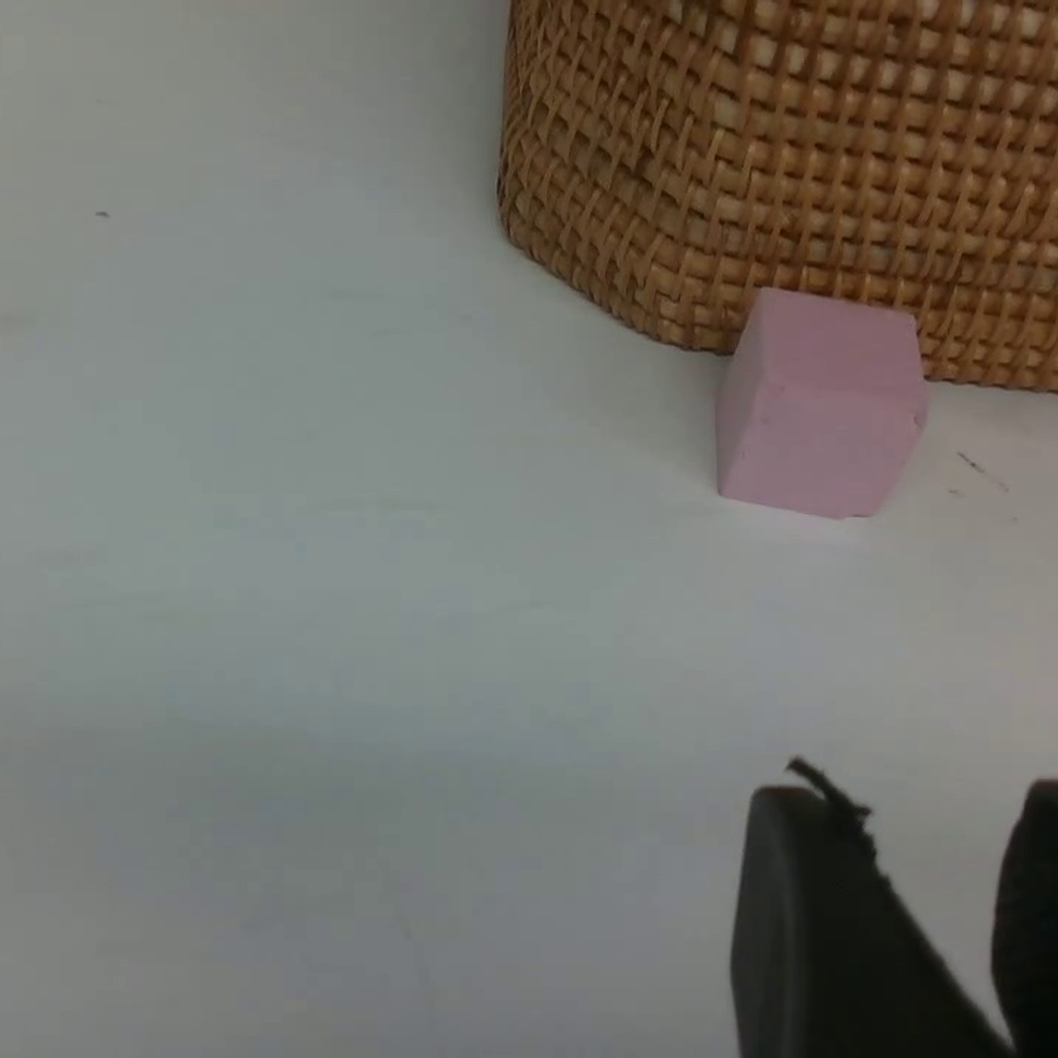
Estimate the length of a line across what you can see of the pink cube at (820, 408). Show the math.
Physical span ≈ 4.8 cm
Opposite edges: (802, 511), (840, 301)
Span in pixels = √((840 - 802)² + (511 - 301)²) = 213 px
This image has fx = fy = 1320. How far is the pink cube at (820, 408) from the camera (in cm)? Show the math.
Depth = focal length · physical span / span in pixels = 1320 · 4.8 / 213 = 29.7 cm
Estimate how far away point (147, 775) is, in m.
0.243
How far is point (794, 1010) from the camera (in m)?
0.083
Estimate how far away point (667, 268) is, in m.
0.321
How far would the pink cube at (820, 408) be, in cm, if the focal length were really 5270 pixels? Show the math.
Depth = focal length · physical span / span in pixels = 5270 · 4.8 / 213 = 118.8 cm
